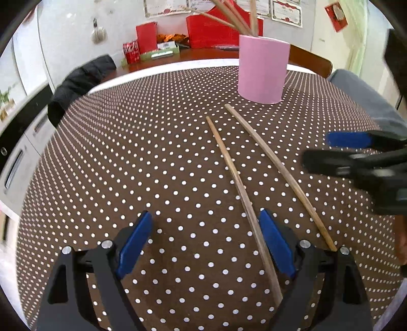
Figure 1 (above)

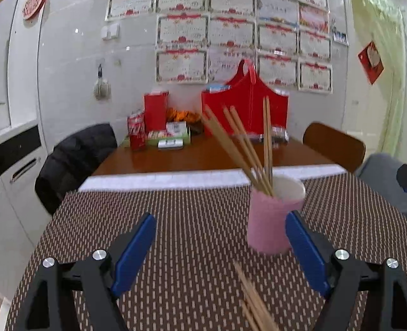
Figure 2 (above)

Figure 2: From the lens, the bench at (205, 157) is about 654 mm away.
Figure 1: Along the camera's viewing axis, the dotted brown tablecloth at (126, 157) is 167 mm out.
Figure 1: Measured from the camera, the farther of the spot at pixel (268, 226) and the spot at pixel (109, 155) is the spot at pixel (109, 155).
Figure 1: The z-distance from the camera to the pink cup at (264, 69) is 181 mm.
